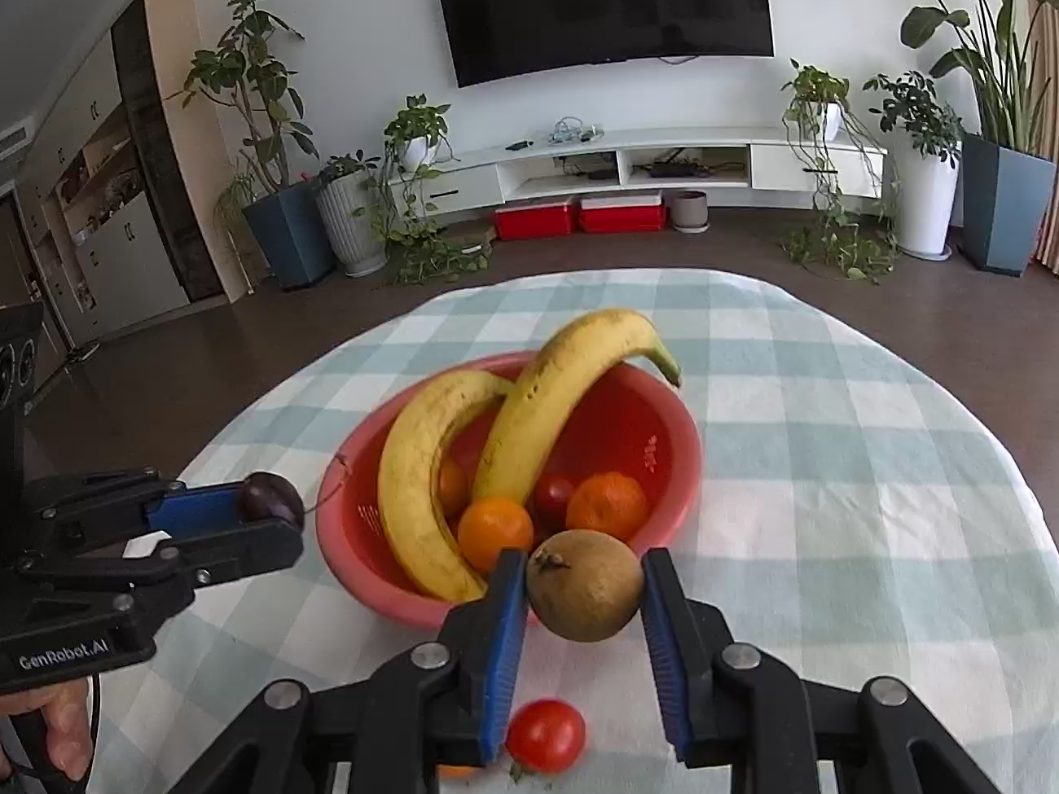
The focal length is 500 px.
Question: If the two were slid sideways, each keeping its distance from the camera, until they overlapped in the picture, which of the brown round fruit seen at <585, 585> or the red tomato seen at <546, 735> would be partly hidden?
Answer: The red tomato

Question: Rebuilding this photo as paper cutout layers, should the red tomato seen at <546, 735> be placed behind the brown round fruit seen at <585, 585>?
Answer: Yes

